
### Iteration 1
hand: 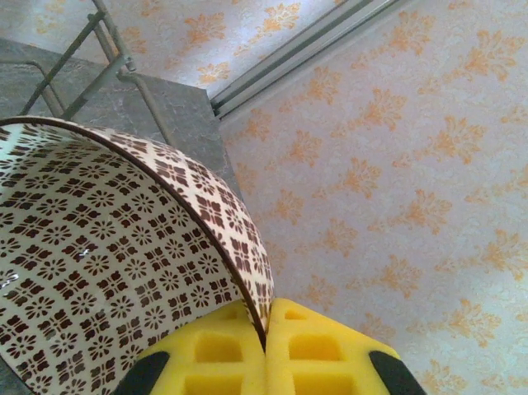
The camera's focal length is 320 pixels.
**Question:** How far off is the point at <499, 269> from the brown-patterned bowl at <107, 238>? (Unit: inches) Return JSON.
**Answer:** {"answer_in": 16}

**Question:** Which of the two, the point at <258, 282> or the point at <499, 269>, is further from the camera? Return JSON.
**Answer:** {"answer": "point at <499, 269>"}

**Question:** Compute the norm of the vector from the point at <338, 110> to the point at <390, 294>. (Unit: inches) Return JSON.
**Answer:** {"answer_in": 10}


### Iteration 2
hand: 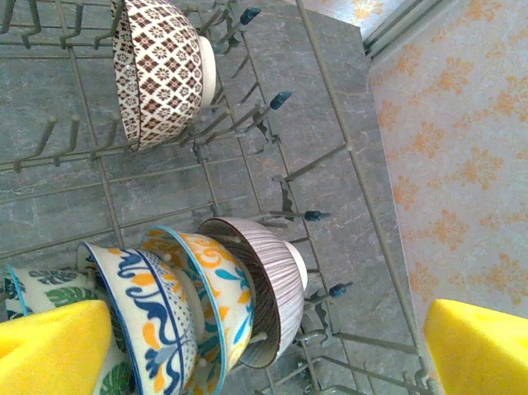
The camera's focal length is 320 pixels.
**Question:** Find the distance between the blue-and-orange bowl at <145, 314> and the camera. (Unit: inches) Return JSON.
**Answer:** {"answer_in": 6}

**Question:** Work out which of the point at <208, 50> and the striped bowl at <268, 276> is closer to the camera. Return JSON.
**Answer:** {"answer": "striped bowl at <268, 276>"}


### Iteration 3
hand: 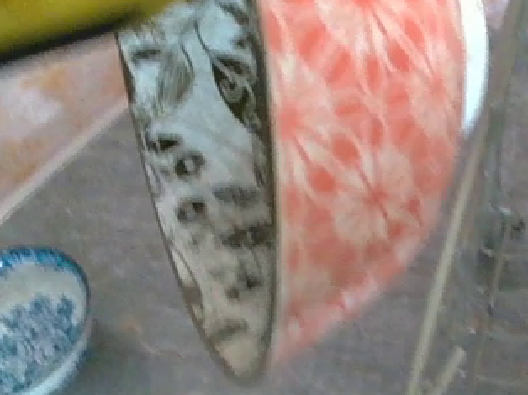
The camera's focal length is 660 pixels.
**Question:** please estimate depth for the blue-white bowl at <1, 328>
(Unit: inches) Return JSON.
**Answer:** {"answer_in": 19}


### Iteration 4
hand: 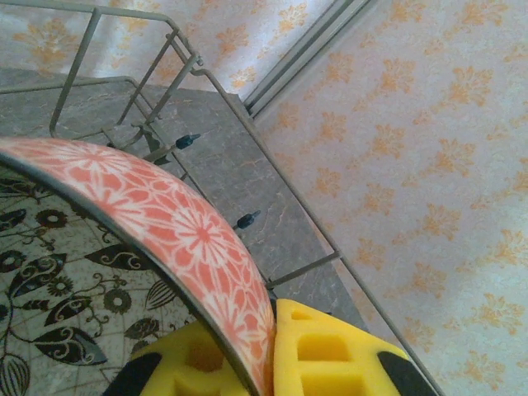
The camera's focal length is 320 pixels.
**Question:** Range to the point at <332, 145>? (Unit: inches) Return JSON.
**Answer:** {"answer_in": 22}

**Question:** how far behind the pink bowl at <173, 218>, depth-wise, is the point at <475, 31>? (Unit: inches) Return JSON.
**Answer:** {"answer_in": 13}

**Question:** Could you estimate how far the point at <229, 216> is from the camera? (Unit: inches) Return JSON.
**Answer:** {"answer_in": 16}

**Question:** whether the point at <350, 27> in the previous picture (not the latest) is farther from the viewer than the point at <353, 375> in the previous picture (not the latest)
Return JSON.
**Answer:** {"answer": false}

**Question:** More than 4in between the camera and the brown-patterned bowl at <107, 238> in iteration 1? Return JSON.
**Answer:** {"answer": true}

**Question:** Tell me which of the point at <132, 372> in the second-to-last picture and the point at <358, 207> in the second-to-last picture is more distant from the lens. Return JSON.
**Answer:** {"answer": "point at <132, 372> in the second-to-last picture"}

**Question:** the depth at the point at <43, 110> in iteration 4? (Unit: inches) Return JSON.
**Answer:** {"answer_in": 13}

